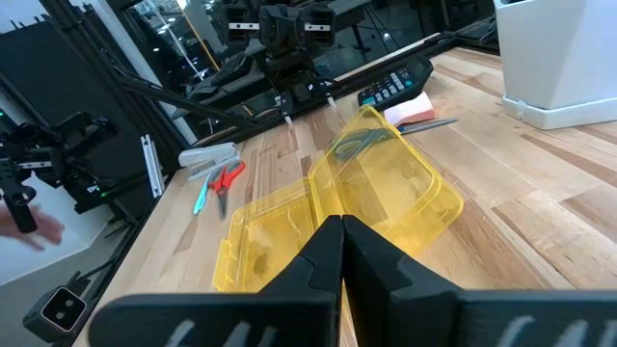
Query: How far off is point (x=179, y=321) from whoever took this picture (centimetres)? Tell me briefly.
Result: Around 3.5 cm.
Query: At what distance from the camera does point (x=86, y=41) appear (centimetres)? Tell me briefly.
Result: Around 62.2 cm.
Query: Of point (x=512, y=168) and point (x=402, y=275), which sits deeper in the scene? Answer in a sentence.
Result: That would be point (x=512, y=168).
